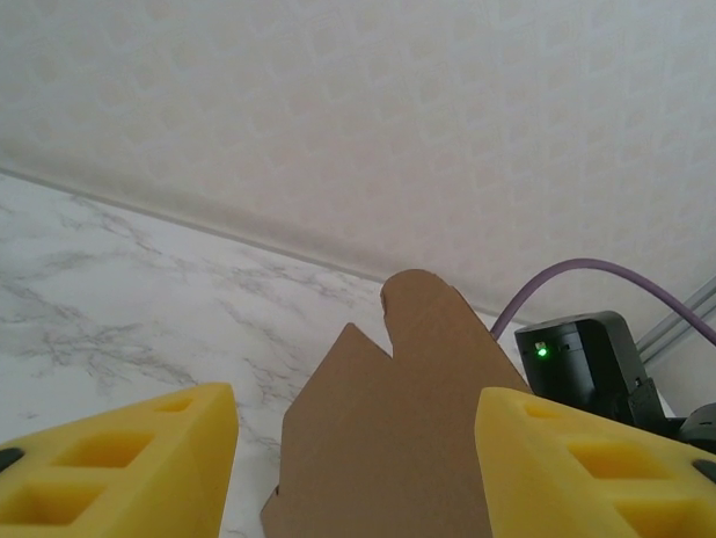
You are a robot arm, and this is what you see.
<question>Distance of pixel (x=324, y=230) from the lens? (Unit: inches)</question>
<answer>about 24.7 inches</answer>
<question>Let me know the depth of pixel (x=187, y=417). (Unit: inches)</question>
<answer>about 2.9 inches</answer>
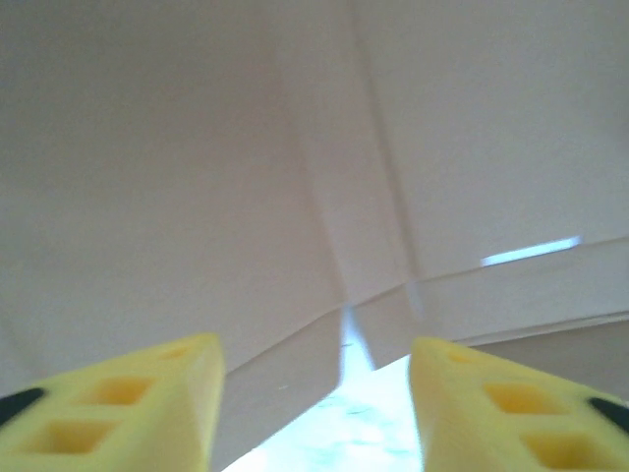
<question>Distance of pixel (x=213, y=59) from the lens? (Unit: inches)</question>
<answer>about 8.6 inches</answer>
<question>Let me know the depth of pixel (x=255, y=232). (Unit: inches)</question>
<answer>about 9.2 inches</answer>
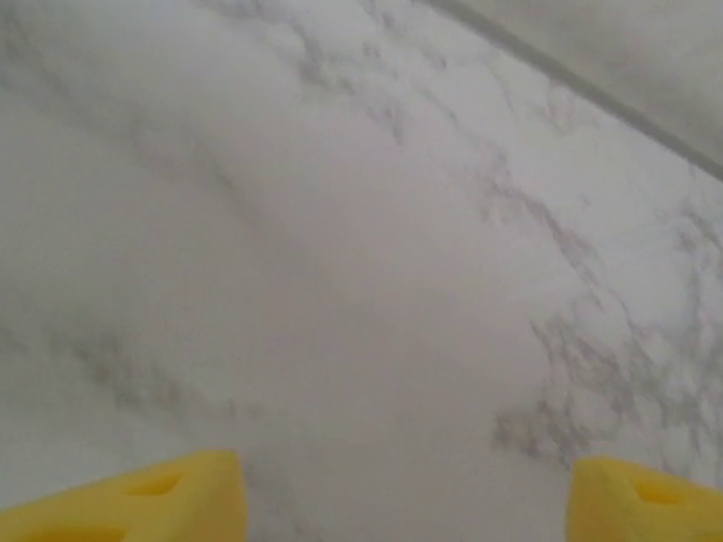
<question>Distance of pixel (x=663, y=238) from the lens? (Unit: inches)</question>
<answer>about 15.7 inches</answer>
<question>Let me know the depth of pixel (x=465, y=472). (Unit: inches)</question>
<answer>about 8.4 inches</answer>
